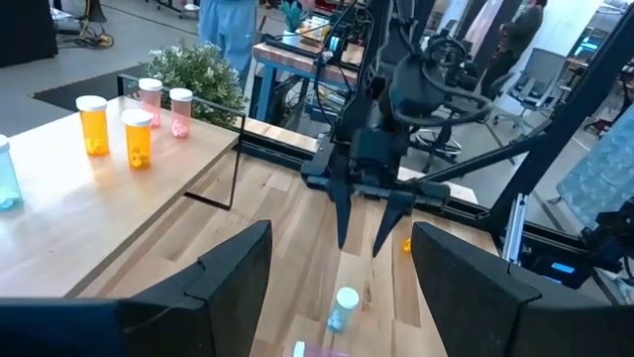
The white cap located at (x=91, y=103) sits 34.2 cm from the gripper's fingertips.
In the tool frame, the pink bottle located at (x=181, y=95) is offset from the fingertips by 18.4 cm left, 1.9 cm up and 31.7 cm forward.
